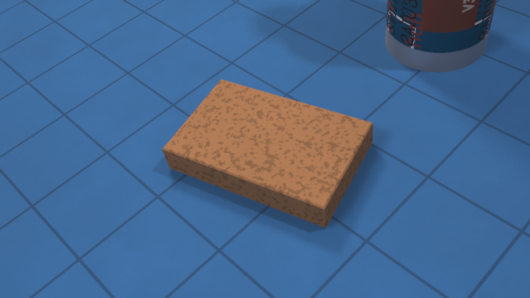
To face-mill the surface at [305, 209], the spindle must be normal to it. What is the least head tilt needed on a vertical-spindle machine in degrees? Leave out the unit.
90
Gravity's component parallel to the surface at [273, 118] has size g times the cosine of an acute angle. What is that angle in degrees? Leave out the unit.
90
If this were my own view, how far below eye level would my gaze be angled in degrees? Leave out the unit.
48
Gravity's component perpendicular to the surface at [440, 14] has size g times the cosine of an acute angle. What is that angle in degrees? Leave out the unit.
90
